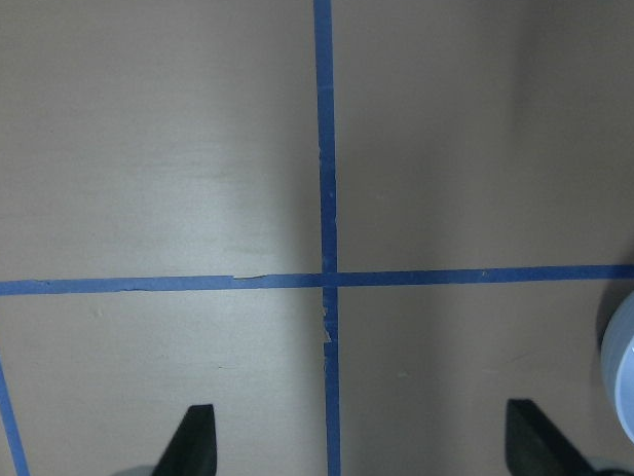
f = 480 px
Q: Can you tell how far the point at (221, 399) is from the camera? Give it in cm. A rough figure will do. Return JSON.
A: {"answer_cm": 34}
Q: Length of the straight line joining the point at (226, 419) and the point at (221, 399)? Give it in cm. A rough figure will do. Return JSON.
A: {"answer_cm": 2}
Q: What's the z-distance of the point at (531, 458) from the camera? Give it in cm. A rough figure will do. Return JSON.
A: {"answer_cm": 13}
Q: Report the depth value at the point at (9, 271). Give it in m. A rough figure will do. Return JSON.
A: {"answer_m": 0.32}
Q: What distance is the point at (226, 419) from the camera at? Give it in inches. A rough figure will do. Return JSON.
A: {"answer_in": 14}
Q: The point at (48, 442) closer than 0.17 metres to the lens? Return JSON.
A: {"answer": false}
